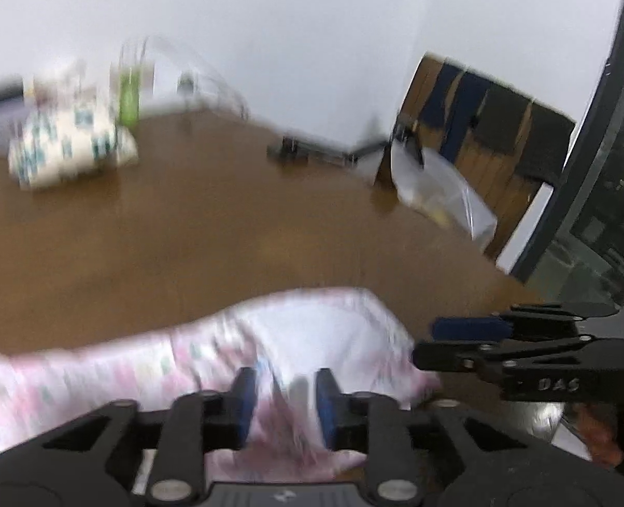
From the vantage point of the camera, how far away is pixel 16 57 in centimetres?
42.2

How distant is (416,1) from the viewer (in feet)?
3.21

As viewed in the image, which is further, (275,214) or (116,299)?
(275,214)

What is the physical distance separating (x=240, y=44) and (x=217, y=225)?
53.7 centimetres

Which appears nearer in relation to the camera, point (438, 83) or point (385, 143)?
point (385, 143)

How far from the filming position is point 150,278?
0.30 metres

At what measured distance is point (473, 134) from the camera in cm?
79.4

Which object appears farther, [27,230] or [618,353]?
[27,230]

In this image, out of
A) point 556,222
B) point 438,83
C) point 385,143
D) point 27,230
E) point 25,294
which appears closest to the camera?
point 25,294

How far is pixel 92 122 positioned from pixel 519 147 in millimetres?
780

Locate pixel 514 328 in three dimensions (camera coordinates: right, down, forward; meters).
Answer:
(0.140, 0.049, 0.239)

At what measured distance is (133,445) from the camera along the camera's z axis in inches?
3.09

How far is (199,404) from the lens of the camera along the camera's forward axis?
9.1cm

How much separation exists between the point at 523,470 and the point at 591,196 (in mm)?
2617

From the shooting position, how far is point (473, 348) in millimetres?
211

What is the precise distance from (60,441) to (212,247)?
0.934 ft

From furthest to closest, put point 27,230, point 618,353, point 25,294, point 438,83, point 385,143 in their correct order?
point 438,83
point 385,143
point 27,230
point 25,294
point 618,353

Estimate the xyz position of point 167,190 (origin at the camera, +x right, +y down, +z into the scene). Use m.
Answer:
(-0.159, -0.072, 0.408)

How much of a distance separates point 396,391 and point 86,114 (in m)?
0.45

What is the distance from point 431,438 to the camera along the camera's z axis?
0.08m

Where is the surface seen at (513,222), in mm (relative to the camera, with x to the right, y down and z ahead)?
(435, -74, 758)

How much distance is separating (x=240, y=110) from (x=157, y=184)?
1.071ft

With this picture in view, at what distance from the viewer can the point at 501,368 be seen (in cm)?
18.0
